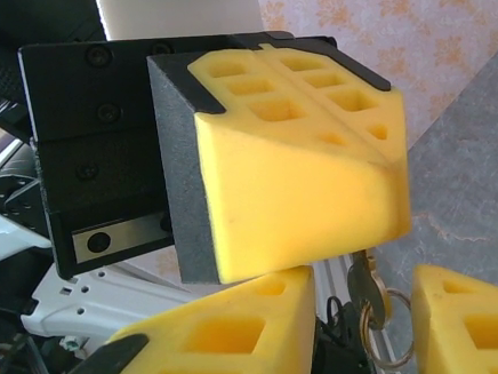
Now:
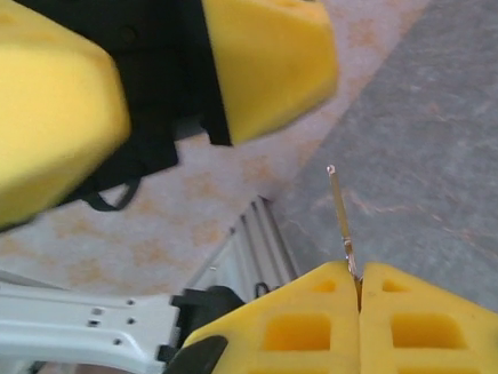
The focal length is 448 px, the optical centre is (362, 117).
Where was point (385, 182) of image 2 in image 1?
[466, 209]
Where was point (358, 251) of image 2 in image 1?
hidden
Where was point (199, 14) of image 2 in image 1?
moved
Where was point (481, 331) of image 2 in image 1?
on the gripper
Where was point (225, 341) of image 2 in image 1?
on the gripper
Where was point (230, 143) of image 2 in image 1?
moved
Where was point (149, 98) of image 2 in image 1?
moved
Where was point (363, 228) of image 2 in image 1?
[441, 255]
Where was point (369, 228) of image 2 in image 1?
[447, 255]
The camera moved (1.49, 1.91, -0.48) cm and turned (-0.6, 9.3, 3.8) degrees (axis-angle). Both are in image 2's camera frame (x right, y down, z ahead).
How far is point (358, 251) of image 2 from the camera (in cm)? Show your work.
Same point in image 1: hidden, so can't triangulate
Depth ~ 52.1 cm
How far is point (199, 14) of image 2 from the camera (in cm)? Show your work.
Same point in image 1: it moved, so can't triangulate
Depth ~ 15.2 cm
